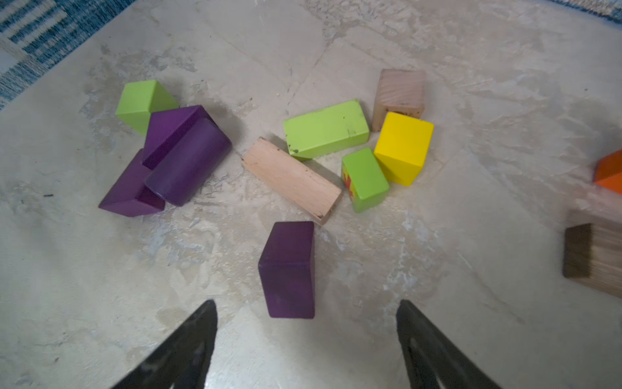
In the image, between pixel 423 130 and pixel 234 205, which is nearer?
pixel 423 130

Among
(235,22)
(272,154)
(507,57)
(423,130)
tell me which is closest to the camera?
(423,130)

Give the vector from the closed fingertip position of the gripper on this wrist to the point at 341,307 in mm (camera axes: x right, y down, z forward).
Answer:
(21, 16, 42)

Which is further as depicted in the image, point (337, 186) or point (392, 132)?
point (337, 186)

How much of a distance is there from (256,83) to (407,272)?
19.3 centimetres

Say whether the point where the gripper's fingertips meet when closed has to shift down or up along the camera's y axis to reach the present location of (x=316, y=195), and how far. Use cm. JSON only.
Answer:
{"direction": "up", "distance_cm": 4.9}

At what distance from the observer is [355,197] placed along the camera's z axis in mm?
138

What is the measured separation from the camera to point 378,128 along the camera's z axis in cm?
16.7

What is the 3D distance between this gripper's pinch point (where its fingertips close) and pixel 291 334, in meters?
0.052

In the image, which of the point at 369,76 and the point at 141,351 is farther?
the point at 369,76

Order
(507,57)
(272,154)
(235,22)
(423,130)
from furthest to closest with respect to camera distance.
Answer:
(235,22) > (507,57) > (272,154) > (423,130)

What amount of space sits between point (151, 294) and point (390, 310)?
161 mm

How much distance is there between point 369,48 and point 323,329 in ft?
0.721

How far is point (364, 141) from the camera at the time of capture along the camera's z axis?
0.166 m

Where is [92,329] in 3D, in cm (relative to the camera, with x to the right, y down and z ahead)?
(-14.8, 8.8, 15.1)

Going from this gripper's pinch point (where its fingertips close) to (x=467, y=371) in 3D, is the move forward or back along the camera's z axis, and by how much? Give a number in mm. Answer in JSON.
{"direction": "back", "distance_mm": 34}

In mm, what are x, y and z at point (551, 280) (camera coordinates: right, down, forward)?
(144, 48, 128)

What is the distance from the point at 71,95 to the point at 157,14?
0.128 meters

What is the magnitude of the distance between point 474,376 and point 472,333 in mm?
86

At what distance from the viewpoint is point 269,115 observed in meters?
0.191

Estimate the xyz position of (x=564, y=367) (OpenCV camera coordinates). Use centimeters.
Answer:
(13.7, 8.6, 11.6)

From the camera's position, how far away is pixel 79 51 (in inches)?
9.97

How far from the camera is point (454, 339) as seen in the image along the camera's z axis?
0.409 feet

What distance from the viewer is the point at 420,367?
82 mm

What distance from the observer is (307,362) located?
0.426 feet

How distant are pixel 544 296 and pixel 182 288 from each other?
8.89 inches

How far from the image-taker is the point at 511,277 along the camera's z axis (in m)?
0.131
